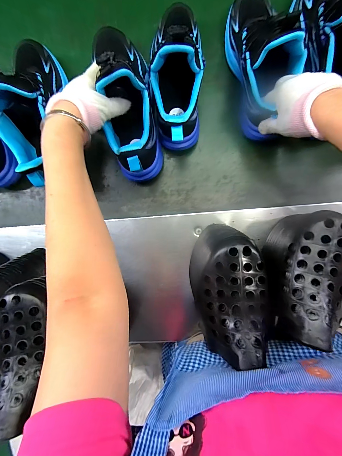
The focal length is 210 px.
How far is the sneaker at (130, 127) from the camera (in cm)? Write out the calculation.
Edge pixels: (112, 26), (140, 182)
Real size across the line of sight ≈ 24.0 cm
Apparent size = √((140 - 112)² + (182 - 26)²) = 158 px
Depth = focal length × real size / apparent size = 210 × 24.0 / 158 = 31.9 cm
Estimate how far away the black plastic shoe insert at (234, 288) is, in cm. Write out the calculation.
Edge pixels: (226, 225), (233, 368)
Real size across the line of sight ≈ 16.6 cm
Apparent size = √((233 - 226)² + (368 - 225)²) = 143 px
Depth = focal length × real size / apparent size = 210 × 16.6 / 143 = 24.4 cm
